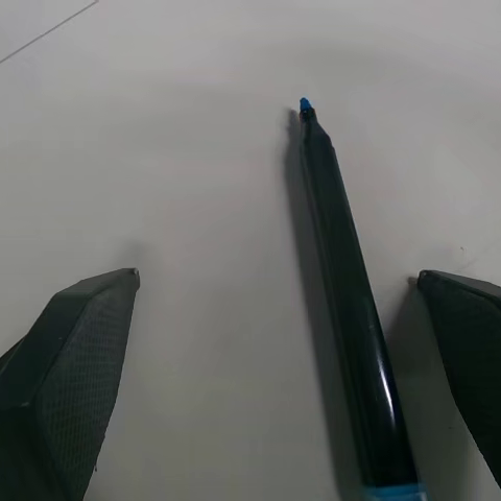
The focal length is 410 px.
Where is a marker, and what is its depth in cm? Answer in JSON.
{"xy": [389, 475], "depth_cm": 7.5}
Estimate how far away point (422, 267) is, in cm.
10.3
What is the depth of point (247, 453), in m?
0.083
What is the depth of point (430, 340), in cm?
9.5
